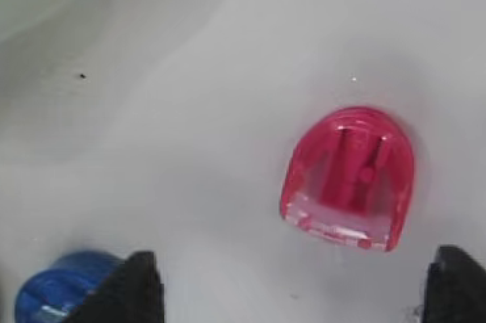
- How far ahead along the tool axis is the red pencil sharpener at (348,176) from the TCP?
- Something like 0.063 m.
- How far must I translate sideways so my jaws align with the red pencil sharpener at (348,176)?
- From here, 0.018 m to the right.
